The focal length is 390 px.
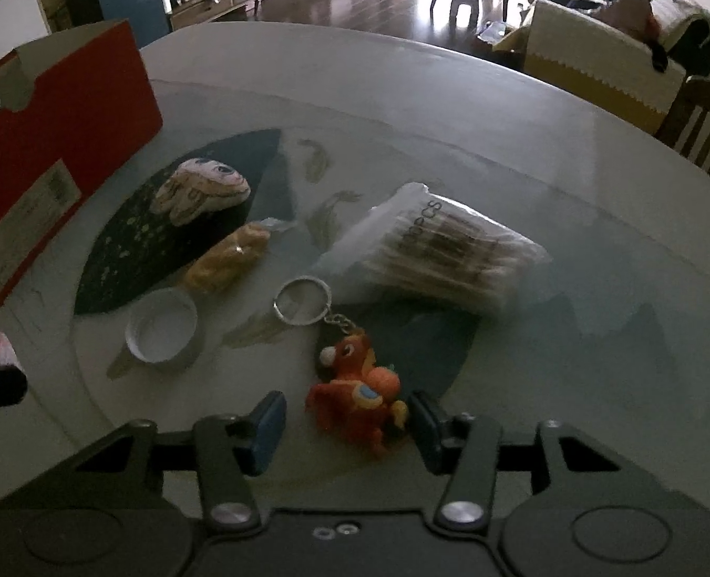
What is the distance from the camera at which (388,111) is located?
293 millimetres

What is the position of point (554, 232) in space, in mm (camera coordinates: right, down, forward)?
(126, -37, 224)

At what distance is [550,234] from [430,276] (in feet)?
0.326

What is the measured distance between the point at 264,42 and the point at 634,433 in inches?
19.83

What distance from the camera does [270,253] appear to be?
21.3 cm

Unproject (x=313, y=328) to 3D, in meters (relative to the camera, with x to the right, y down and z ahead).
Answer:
(-0.020, 0.019, 0.188)

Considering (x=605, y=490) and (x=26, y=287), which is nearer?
(x=605, y=490)

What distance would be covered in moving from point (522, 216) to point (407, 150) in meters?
0.093

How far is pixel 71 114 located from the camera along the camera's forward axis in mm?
201

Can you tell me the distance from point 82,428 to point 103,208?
0.161 m

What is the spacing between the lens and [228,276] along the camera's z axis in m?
0.194

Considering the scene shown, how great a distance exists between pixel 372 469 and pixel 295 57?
387 millimetres

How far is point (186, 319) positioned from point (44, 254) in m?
0.150

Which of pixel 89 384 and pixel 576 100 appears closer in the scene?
pixel 89 384

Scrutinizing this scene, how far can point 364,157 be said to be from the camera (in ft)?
0.849

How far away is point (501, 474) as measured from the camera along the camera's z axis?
148mm

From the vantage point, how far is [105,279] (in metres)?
0.205

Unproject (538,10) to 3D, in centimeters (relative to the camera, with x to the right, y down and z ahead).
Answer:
(73.8, -113.3, 115.1)

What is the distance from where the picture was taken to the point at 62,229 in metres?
0.230

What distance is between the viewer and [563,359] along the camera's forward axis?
178mm

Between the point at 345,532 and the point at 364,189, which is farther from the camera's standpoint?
the point at 364,189

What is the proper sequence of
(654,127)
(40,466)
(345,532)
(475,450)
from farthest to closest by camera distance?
(654,127), (40,466), (475,450), (345,532)

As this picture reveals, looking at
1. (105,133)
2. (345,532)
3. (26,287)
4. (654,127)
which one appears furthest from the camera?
(654,127)
